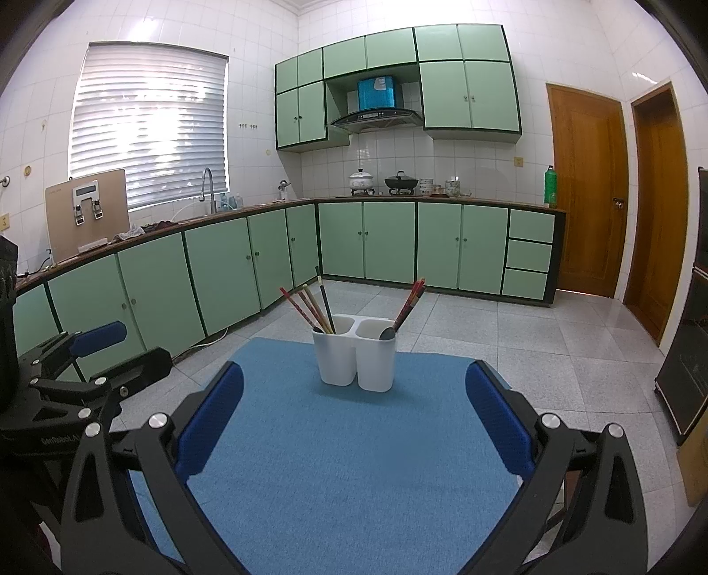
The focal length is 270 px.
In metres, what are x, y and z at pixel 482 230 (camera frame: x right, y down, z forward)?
(0.943, -0.443, 1.833)

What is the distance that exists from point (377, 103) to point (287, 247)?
1.521 meters

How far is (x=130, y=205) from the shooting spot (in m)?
1.319

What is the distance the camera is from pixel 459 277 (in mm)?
2048

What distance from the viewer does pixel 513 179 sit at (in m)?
1.978

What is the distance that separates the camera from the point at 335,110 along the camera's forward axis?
87.41 inches

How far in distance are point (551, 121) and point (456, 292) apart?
6.087 feet

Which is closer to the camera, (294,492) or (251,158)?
(294,492)

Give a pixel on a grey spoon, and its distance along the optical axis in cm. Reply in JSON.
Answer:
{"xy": [387, 333], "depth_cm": 43.6}

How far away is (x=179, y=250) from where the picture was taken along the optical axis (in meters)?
1.277

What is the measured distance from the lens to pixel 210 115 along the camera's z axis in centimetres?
169.6

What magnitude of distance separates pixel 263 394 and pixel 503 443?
488 millimetres

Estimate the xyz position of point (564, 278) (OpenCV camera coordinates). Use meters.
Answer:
(1.999, -0.108, 2.029)

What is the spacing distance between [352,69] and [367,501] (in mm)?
2716

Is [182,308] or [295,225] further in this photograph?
[295,225]

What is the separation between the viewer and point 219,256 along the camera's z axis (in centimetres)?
152.7

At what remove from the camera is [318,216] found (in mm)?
2434
